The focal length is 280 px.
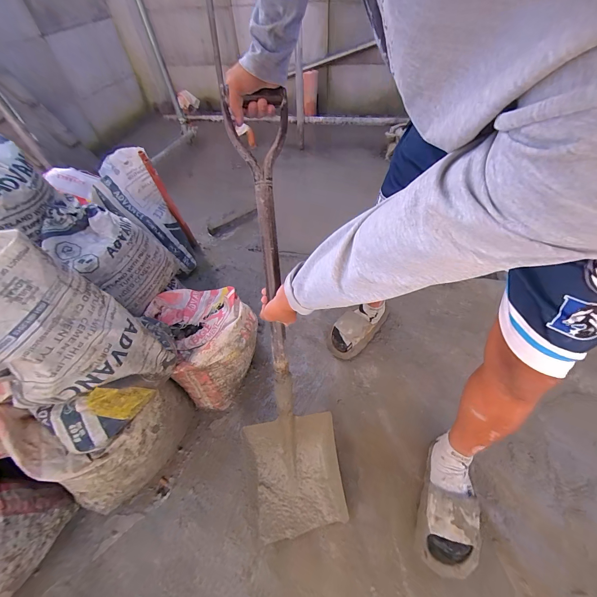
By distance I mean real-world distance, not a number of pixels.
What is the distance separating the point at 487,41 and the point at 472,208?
0.08 meters

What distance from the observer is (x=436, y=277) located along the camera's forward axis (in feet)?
0.81

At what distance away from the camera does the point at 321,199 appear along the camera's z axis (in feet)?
7.48

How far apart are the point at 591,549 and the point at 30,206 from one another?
1.52 meters

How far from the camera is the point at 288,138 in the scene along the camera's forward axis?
204.0 centimetres

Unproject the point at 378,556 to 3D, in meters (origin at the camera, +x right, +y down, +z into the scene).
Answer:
(0.188, 0.609, 0.664)

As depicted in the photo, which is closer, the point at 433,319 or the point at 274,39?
the point at 274,39

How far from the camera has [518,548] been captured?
65.4cm

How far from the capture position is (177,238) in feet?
3.94

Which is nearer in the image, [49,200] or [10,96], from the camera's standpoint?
[49,200]

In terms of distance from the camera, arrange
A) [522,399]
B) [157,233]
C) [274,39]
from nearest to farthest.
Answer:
[274,39]
[522,399]
[157,233]

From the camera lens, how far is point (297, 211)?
2205 mm

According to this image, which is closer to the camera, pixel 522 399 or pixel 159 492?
pixel 522 399

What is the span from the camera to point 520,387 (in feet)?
1.46

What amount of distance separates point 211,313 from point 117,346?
332 millimetres

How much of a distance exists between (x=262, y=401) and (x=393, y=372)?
44.0 cm

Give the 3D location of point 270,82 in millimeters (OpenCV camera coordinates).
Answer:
(-48, -368, 479)

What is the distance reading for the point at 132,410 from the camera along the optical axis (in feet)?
2.18

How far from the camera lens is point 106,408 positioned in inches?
24.75

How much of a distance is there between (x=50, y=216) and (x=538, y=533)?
55.87 inches

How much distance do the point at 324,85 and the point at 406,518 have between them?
2.88m

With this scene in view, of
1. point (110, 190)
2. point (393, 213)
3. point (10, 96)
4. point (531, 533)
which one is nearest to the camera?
point (393, 213)

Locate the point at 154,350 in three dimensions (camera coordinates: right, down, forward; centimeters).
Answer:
(-33.1, 12.1, 64.9)
